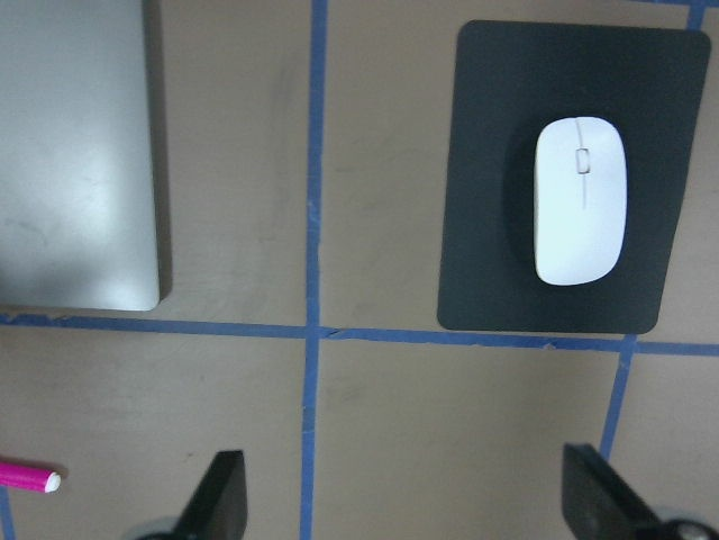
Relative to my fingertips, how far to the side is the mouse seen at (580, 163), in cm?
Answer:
right by 12.6
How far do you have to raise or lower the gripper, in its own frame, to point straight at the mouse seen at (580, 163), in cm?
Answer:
up by 10.5
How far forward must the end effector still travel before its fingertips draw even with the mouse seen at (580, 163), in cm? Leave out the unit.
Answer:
18.3
